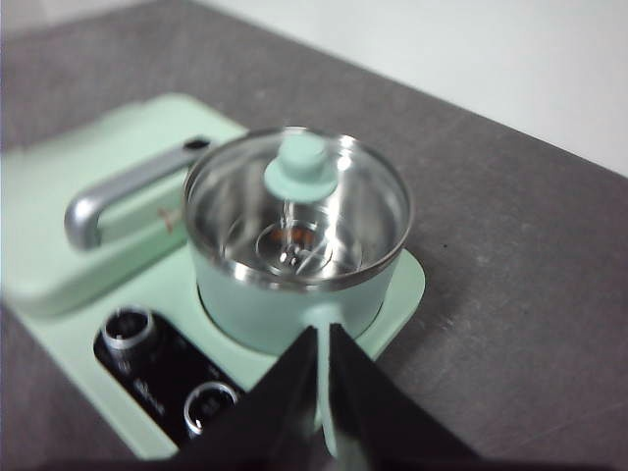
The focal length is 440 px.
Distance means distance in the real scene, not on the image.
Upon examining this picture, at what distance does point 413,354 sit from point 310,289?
6.87 inches

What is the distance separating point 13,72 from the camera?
25.78 inches

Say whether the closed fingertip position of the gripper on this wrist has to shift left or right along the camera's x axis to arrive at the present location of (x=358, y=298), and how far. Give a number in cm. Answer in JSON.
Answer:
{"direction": "right", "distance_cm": 2.3}

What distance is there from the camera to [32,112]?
1.934 ft

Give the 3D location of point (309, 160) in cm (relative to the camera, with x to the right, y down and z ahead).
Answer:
(-0.8, -4.6, 27.3)

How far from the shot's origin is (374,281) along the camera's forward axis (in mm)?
281

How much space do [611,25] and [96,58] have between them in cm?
72.8

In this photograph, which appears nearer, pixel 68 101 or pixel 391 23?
pixel 68 101

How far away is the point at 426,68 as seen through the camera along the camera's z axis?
712 mm

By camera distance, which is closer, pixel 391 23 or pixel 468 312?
pixel 468 312

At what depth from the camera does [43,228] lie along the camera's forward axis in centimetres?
33.6

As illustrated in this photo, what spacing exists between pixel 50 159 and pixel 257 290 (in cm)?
26.3

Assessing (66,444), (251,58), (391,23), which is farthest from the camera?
(251,58)

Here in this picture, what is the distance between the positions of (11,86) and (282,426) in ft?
2.44

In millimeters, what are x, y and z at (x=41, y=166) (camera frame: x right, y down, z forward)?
(-244, -59, 387)

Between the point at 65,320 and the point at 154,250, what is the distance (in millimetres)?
79

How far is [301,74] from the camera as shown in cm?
73.7

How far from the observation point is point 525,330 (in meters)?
0.42

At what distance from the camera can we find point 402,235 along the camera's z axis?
0.29 metres

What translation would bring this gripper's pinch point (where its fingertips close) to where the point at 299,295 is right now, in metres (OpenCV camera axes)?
(-0.014, 0.007, 0.138)

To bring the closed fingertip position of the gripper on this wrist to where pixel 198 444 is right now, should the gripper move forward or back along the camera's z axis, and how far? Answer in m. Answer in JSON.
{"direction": "back", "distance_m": 0.053}

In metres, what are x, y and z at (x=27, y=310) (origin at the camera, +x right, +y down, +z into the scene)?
(-0.205, 0.053, 0.310)

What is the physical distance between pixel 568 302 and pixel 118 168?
1.477 ft

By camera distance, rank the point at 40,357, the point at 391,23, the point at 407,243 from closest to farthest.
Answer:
the point at 40,357, the point at 407,243, the point at 391,23

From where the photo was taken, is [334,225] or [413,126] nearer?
[334,225]

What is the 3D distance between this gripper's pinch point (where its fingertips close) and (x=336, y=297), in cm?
14.6

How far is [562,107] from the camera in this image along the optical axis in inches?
24.21
